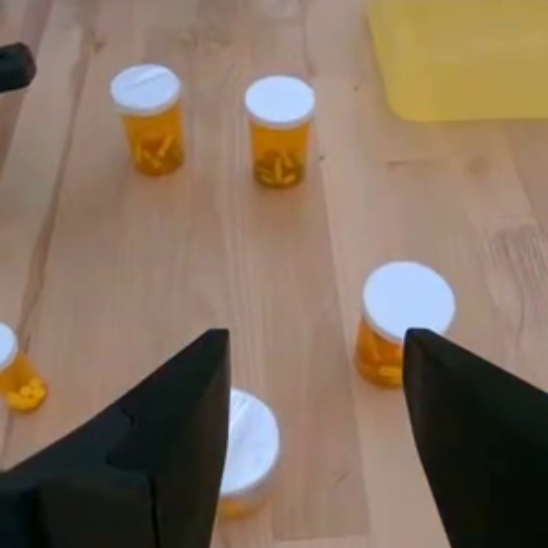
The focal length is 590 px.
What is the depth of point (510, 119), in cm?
45.5
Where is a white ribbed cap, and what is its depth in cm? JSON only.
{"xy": [143, 88], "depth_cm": 38.5}
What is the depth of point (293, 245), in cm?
38.9
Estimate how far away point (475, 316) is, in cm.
35.5
